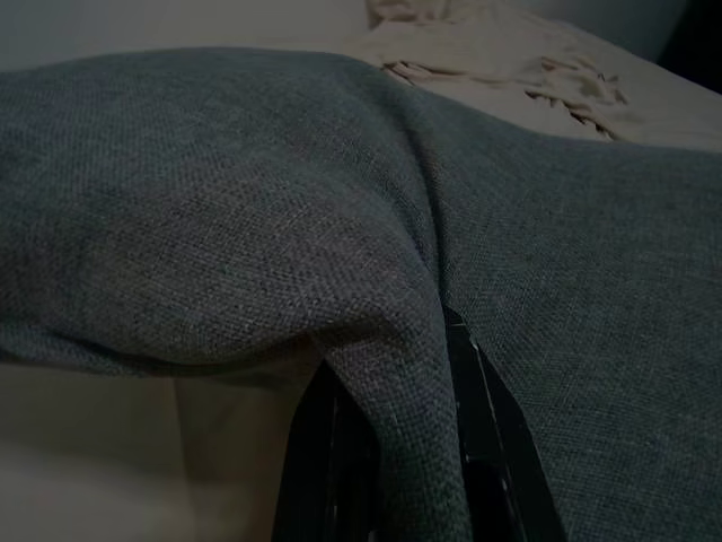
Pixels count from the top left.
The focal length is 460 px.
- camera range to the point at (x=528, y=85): 713 mm
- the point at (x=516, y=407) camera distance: 70 mm
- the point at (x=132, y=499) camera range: 216 mm
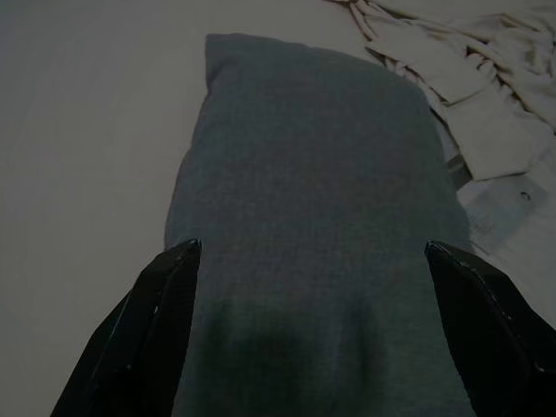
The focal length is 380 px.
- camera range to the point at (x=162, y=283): 84 mm
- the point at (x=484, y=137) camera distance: 480 mm
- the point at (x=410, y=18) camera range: 613 mm
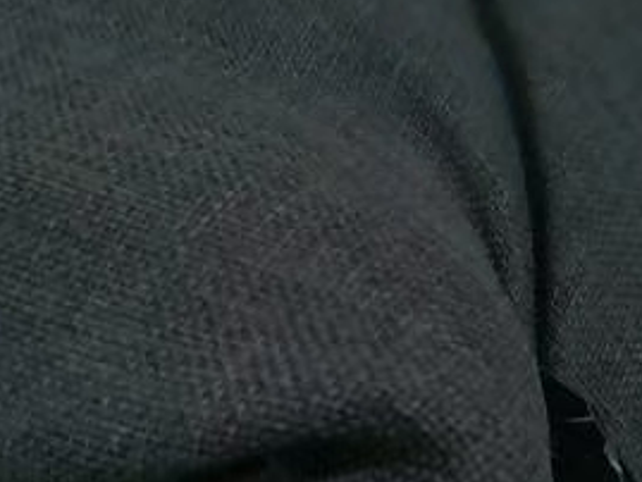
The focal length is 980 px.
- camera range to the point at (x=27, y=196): 77 mm
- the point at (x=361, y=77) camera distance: 108 mm
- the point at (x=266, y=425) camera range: 66 mm
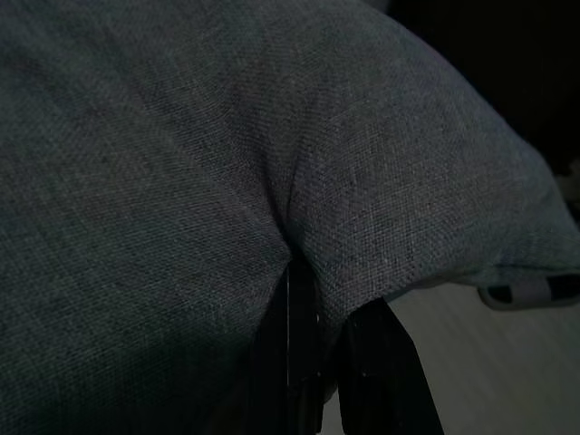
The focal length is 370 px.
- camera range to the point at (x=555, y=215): 114 mm
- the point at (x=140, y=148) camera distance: 94 mm
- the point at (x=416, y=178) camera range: 86 mm
